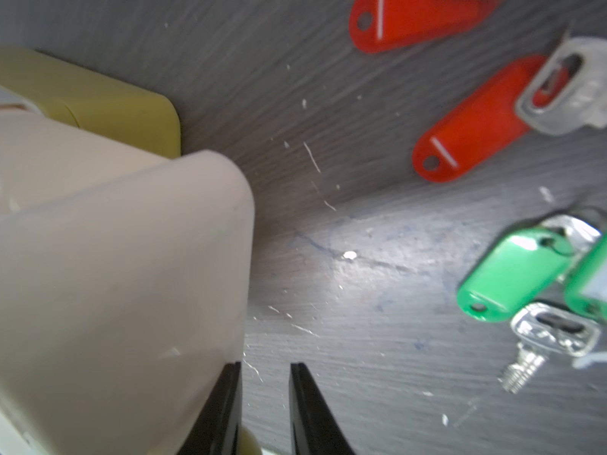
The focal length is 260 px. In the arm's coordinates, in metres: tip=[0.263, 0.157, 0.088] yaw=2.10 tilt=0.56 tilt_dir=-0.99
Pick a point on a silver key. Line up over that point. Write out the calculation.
Silver key: at (549, 329)
Where the gripper would land: (342, 265)
Offset right in the picture ≈ 0.092 m
Offset up in the picture ≈ 0.002 m
Picture right, in the arm's axes = (cos(yaw), sin(yaw)) = (cos(2.10), sin(2.10)) = (-0.505, 0.863)
Picture up, in the arm's axes = (-sin(yaw), cos(yaw)) = (-0.863, -0.505)
Move = offset right × picture right + offset up × picture up = 0.092 × (-0.505, 0.863) + 0.002 × (-0.863, -0.505) = (-0.048, 0.078) m
New position = tip + move = (0.263, 0.157) + (-0.048, 0.078) = (0.215, 0.235) m
Distance to move = √((-0.048)² + 0.078²) = 0.092 m
Lined up to begin with (within 0.02 m)? 0.092 ≥ 0.02, so no
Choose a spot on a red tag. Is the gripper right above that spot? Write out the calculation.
Red tag: at (405, 22)
Where the gripper would land: (342, 265)
Offset right in the picture ≈ 0.010 m
Offset up in the picture ≈ 0.109 m
Picture right, in the arm's axes = (cos(yaw), sin(yaw)) = (cos(2.10), sin(2.10)) = (-0.505, 0.863)
Picture up, in the arm's axes = (-sin(yaw), cos(yaw)) = (-0.863, -0.505)
Move = offset right × picture right + offset up × picture up = 0.010 × (-0.505, 0.863) + 0.109 × (-0.863, -0.505) = (-0.099, -0.046) m
New position = tip + move = (0.263, 0.157) + (-0.099, -0.046) = (0.164, 0.111) m
Distance to move = √((-0.099)² + (-0.046)²) = 0.109 m
Lined up (within 0.02 m)? 0.109 ≥ 0.02, so no
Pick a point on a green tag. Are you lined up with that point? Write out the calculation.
Green tag: at (529, 258)
Where the gripper would land: (342, 265)
Offset right in the picture ≈ 0.073 m
Offset up in the picture ≈ 0.032 m
Picture right, in the arm's axes = (cos(yaw), sin(yaw)) = (cos(2.10), sin(2.10)) = (-0.505, 0.863)
Picture up, in the arm's axes = (-sin(yaw), cos(yaw)) = (-0.863, -0.505)
Move = offset right × picture right + offset up × picture up = 0.073 × (-0.505, 0.863) + 0.032 × (-0.863, -0.505) = (-0.064, 0.047) m
New position = tip + move = (0.263, 0.157) + (-0.064, 0.047) = (0.199, 0.204) m
Distance to move = √((-0.064)² + 0.047²) = 0.079 m
Lined up (within 0.02 m)? 0.079 ≥ 0.02, so no
